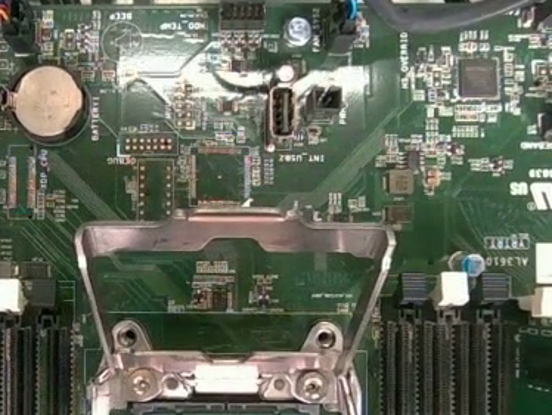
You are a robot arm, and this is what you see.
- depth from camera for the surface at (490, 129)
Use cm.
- roughly 18cm
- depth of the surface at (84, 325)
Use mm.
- roughly 158mm
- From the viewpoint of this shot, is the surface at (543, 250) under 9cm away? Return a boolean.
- false
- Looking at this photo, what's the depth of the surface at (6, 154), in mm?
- roughly 161mm
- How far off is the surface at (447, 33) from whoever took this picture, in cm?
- roughly 18cm
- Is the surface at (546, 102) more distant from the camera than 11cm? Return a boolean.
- true
